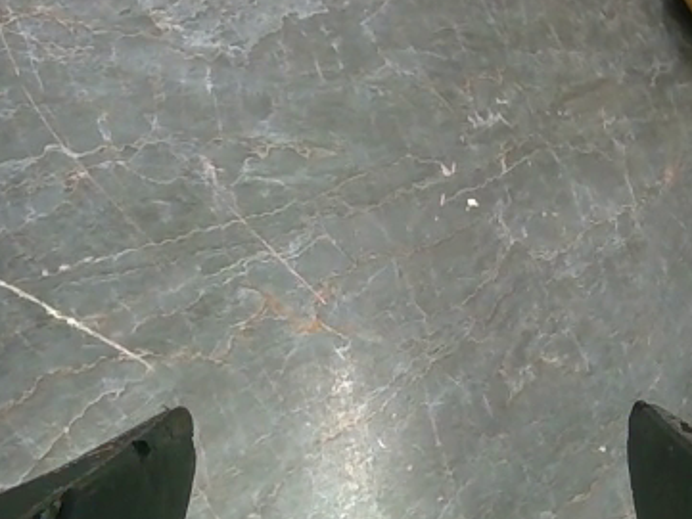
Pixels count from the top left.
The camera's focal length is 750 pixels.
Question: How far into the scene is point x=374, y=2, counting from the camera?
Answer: 417 millimeters

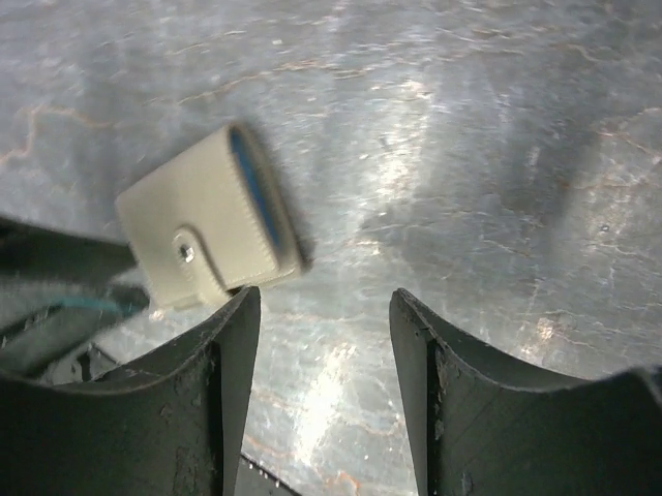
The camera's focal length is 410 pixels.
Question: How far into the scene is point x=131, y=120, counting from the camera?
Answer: 231 millimeters

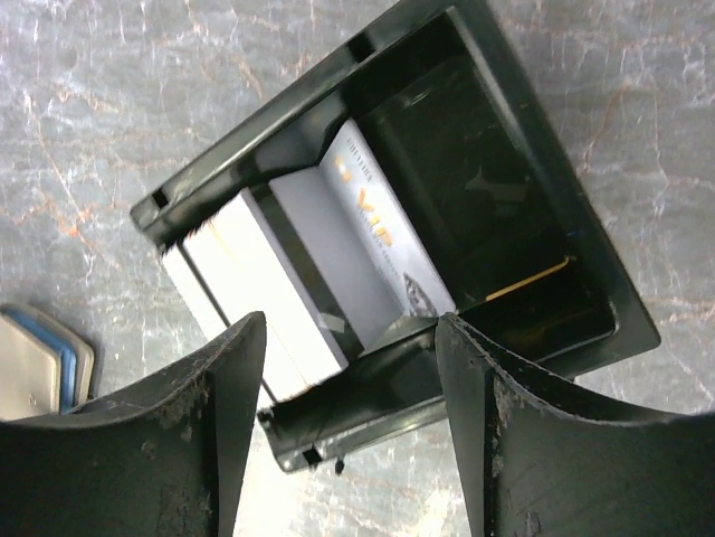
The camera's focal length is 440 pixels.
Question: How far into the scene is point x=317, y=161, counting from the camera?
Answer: 188 millimeters

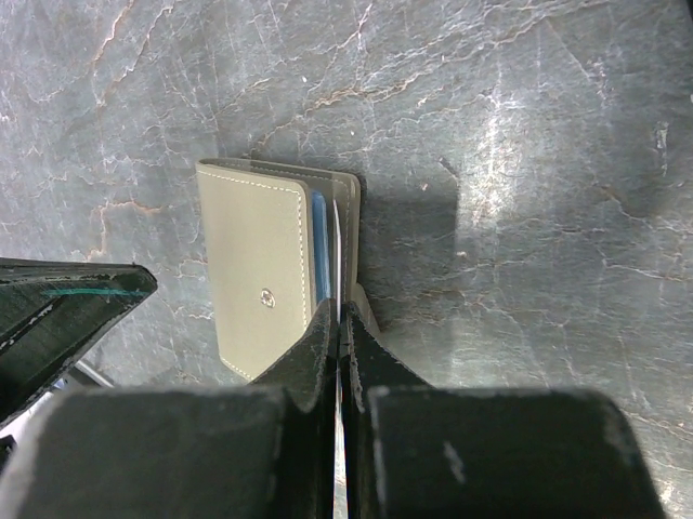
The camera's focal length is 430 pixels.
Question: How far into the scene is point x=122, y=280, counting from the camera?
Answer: 187 millimeters

